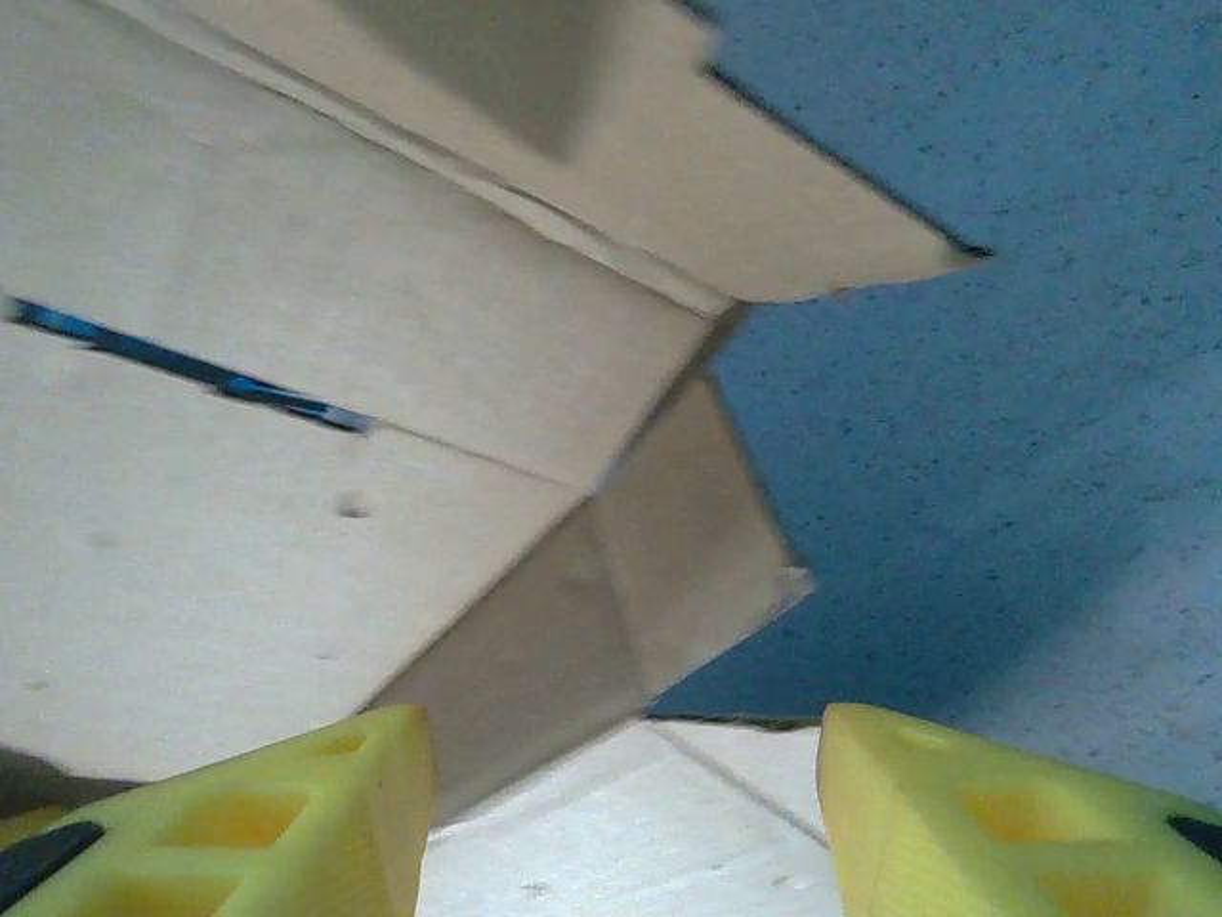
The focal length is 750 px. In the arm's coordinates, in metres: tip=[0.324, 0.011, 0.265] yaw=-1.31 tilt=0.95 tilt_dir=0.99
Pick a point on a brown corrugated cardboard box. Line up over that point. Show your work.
Brown corrugated cardboard box: pixel (489, 272)
Where the gripper would land: (1093, 650)
Error right in the picture ≈ -0.027 m
Error up in the picture ≈ 0.070 m
Picture right, in the arm's axes = (cos(yaw), sin(yaw)) = (cos(-1.31), sin(-1.31)) = (0.258, -0.966)
Picture up, in the arm's axes = (-sin(yaw), cos(yaw)) = (0.966, 0.258)
Move = error right × picture right + error up × picture up = -0.027 × (0.258, -0.966) + 0.070 × (0.966, 0.258) = (0.061, 0.044) m
New position = tip + move = (0.324, 0.011) + (0.061, 0.044) = (0.385, 0.055) m
Distance to move = √(0.061² + 0.044²) = 0.075 m
Lined up before the move (within 0.02 m)? 0.075 ≥ 0.02, so no
